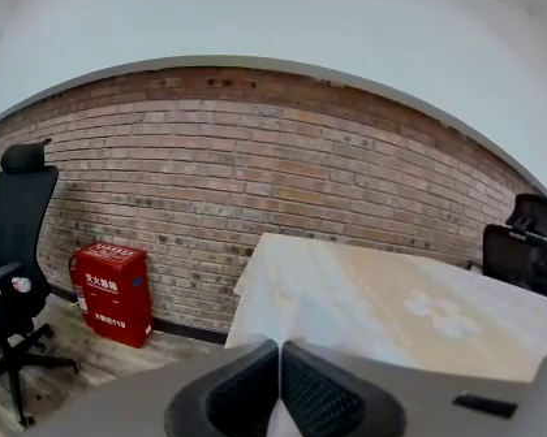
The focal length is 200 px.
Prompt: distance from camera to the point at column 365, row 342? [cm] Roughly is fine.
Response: Roughly 24 cm.

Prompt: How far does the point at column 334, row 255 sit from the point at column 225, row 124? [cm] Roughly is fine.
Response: Roughly 77 cm.

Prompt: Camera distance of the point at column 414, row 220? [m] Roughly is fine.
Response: Roughly 0.95 m.

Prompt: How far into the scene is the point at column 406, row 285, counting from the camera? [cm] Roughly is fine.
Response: Roughly 47 cm.

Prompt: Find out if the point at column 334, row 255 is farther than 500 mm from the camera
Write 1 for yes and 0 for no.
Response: 1

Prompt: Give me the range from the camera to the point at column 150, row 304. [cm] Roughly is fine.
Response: Roughly 108 cm.

